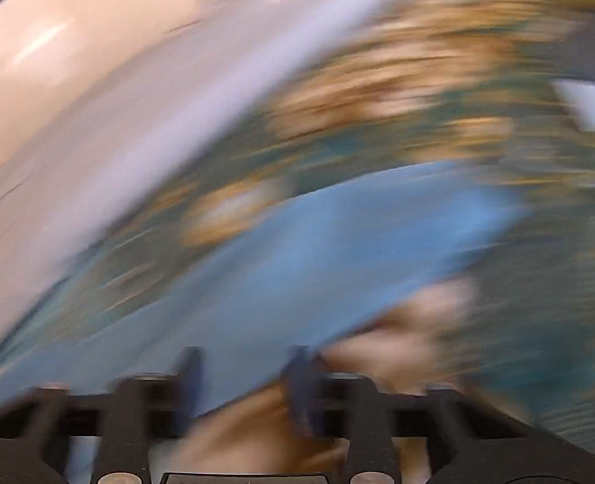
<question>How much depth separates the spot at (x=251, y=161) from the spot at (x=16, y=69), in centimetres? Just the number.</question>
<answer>95.2</answer>
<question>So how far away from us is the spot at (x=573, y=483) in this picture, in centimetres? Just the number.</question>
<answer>5.0</answer>
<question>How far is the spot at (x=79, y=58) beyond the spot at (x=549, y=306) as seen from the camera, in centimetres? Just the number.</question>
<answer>129.9</answer>
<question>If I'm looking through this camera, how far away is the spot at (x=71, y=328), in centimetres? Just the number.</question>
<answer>31.5</answer>
